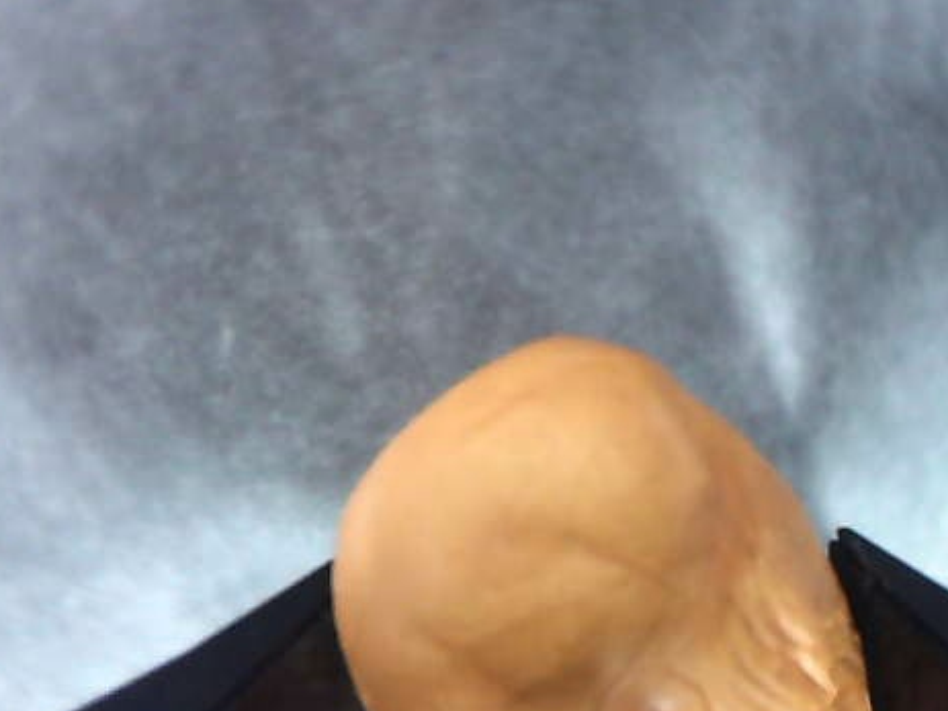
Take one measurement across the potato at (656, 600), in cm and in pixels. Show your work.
Real span ≈ 5.7 cm
Edges: (334, 600), (844, 600)
Apparent span = 844 - 334 = 510 px
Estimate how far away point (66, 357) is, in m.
0.132
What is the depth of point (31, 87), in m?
0.122
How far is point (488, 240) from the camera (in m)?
0.134
